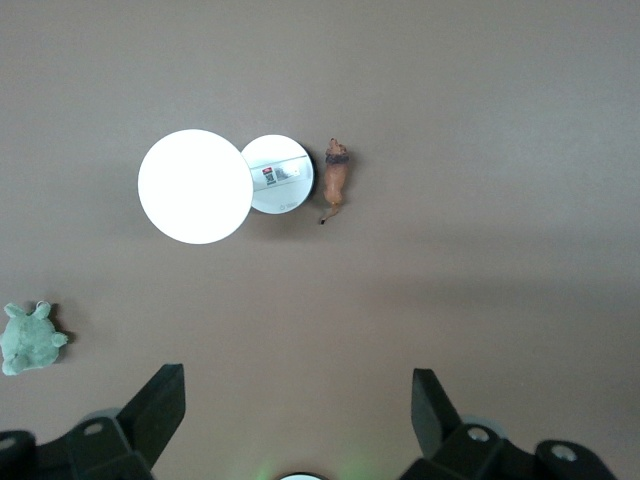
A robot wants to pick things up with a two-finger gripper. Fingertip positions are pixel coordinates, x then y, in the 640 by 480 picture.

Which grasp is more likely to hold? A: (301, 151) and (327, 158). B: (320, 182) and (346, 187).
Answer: B

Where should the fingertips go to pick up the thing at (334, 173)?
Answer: [[313, 171], [357, 182]]

